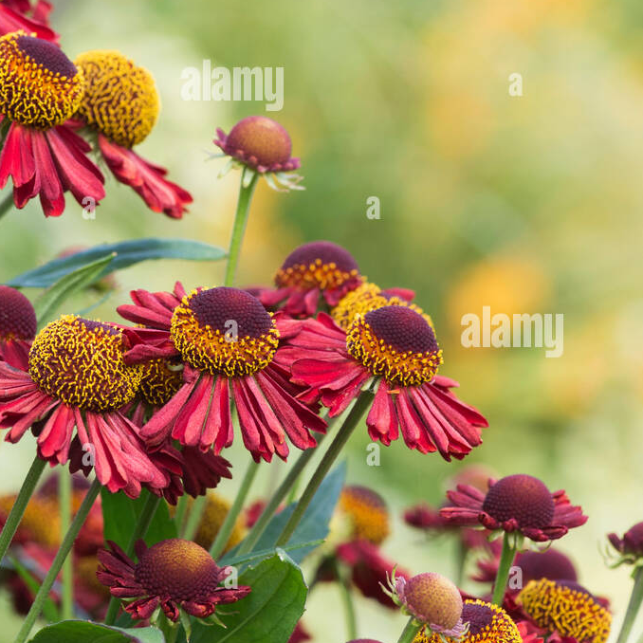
proximity winner the green leaf at [119, 258] vs the pollen-covered disc florets at [82, 365]: the pollen-covered disc florets
the daisy-like flower at [17, 108] distance from viewpoint: 13.8 inches
the point at [106, 85] z distance from camera: 15.2 inches
